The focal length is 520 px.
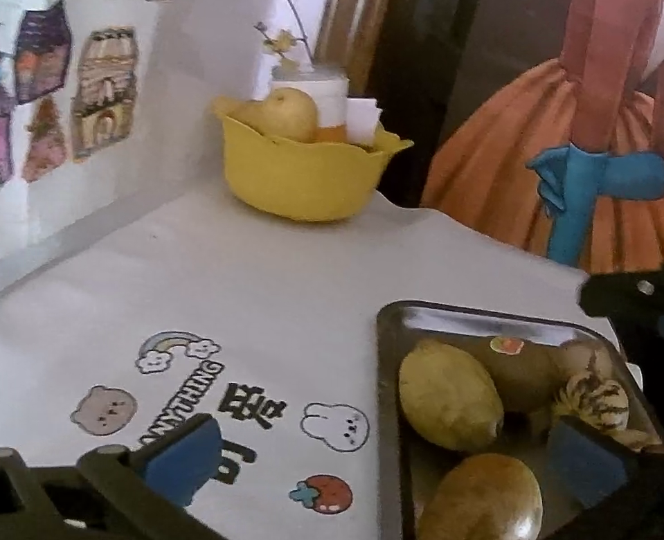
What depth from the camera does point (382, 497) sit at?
236mm

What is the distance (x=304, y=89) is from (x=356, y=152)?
0.08 meters

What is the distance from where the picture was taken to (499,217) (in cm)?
84.8

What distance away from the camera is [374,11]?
1.874 feet

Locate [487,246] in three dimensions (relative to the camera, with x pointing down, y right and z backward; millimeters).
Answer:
(-28, 183, -589)

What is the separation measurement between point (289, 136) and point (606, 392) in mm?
333

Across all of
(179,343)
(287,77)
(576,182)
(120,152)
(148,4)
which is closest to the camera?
(179,343)

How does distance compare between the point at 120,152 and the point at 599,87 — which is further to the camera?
the point at 599,87

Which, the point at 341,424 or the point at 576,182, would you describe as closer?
the point at 341,424

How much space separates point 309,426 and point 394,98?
663 millimetres

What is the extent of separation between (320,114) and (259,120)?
66 mm

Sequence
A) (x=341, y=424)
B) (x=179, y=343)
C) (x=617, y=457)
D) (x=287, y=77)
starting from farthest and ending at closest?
(x=287, y=77), (x=179, y=343), (x=341, y=424), (x=617, y=457)

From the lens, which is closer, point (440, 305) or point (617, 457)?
point (617, 457)

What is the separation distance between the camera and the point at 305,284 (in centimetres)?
42.6

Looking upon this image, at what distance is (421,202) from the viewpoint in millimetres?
875

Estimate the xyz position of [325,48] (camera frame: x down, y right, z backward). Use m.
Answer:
(-0.276, -0.013, -0.600)

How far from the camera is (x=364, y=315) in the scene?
1.315 feet

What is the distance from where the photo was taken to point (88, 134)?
0.35 meters

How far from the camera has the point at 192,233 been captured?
18.31 inches

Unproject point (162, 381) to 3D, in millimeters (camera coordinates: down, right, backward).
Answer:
(64, -100, -285)

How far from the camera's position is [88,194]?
377 millimetres

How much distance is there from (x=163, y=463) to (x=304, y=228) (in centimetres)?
43.1

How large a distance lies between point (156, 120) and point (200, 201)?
0.359 ft
